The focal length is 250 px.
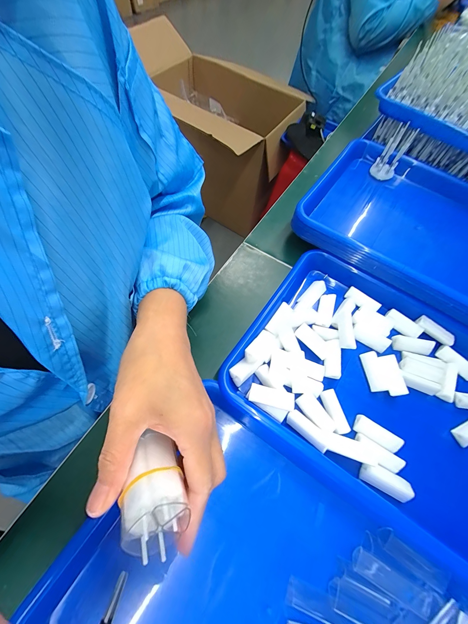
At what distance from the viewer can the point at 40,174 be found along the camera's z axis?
13.8 centimetres

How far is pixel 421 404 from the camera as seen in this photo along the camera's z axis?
29.0 centimetres

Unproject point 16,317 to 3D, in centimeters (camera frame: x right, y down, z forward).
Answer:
(-12.7, 0.3, 14.4)

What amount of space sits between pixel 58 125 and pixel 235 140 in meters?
1.029

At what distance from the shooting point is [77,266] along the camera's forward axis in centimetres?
16.8

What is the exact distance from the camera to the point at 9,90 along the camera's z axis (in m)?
0.116

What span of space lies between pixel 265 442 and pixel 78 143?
11.44 inches

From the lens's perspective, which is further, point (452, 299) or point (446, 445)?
point (452, 299)

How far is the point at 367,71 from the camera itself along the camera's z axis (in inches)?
40.71

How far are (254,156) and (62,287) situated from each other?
1.016 m

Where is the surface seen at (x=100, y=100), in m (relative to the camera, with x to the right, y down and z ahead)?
(-0.073, -0.116, 0.134)

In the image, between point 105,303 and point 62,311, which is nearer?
point 62,311

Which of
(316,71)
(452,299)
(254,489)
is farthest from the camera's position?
(316,71)

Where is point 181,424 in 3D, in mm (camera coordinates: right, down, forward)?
(-35, 74, 161)

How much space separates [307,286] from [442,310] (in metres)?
0.171

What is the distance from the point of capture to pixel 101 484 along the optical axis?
15.5 cm

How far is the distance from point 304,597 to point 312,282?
32.2 centimetres

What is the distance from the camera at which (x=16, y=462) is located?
12.31 inches

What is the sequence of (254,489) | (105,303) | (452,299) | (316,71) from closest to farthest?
(105,303)
(254,489)
(452,299)
(316,71)

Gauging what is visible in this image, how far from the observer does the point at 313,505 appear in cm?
24.3

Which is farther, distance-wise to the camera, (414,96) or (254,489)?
(414,96)

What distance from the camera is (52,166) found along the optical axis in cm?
14.0

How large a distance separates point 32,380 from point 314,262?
343 millimetres
